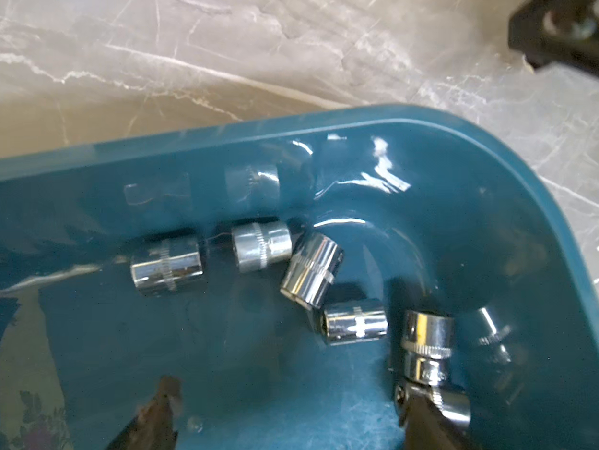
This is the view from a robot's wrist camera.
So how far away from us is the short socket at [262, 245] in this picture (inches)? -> Roughly 5.0in.
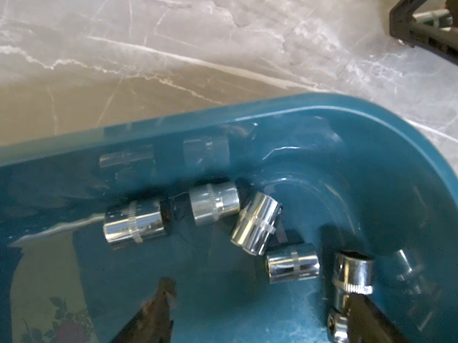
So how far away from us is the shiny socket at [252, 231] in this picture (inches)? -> Roughly 4.6in.
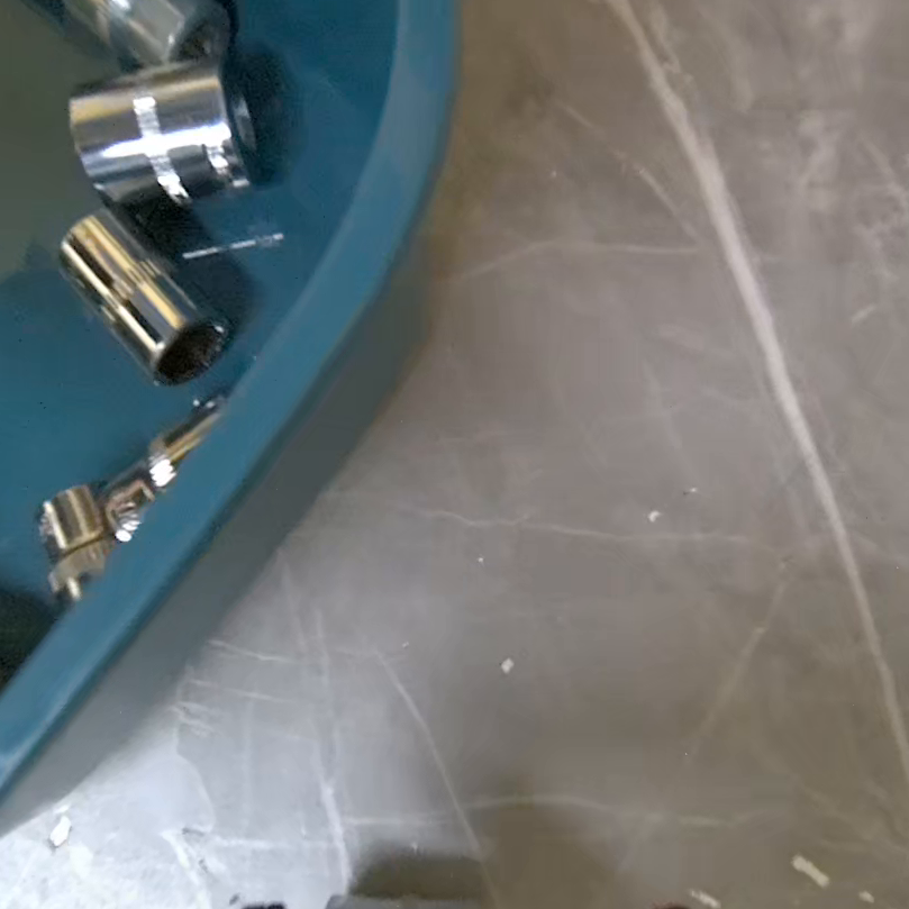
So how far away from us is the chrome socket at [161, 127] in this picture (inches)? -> Roughly 4.9in.
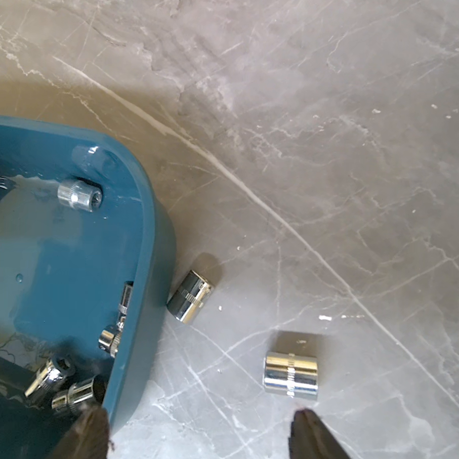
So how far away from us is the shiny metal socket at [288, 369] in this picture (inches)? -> Roughly 6.8in.
